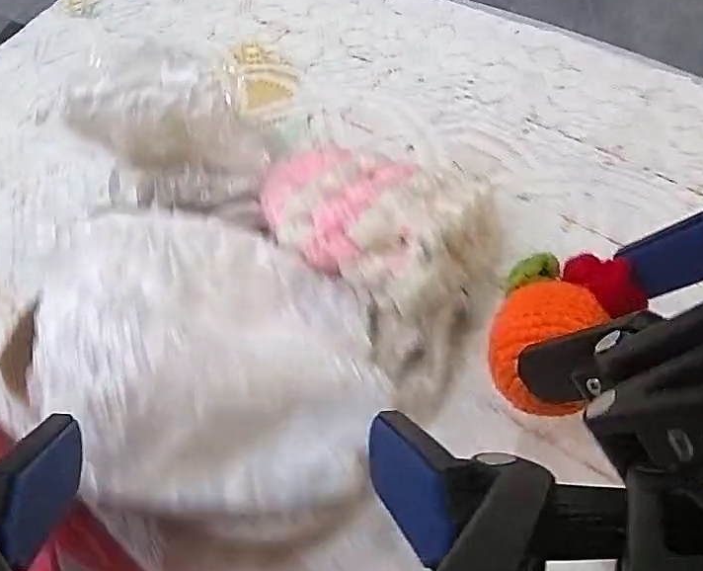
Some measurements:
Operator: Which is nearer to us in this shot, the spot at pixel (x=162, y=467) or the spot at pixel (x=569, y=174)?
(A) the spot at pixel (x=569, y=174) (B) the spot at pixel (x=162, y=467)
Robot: B
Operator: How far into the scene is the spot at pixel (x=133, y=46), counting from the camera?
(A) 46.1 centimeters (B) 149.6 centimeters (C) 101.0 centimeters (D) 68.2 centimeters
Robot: A
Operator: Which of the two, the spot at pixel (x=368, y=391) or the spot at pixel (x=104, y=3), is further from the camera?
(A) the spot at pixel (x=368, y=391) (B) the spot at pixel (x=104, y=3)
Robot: B
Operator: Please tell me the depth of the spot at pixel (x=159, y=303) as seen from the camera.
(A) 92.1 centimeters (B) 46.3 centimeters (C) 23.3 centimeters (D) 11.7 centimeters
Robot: C
